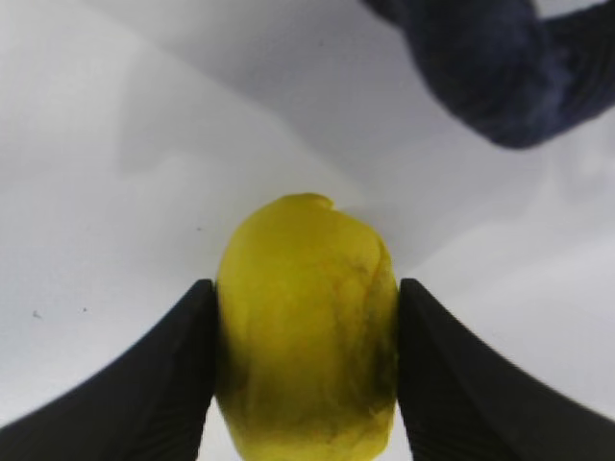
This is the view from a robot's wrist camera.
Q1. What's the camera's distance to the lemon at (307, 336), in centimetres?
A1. Roughly 10.0 centimetres from the viewpoint.

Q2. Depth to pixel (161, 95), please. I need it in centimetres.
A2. I'd estimate 13.0 centimetres.

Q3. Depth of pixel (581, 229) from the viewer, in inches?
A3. 5.7 inches or so.

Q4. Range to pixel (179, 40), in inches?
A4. Its depth is about 5.1 inches.

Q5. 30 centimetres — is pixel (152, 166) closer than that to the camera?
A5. Yep

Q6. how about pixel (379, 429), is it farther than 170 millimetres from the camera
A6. Nope

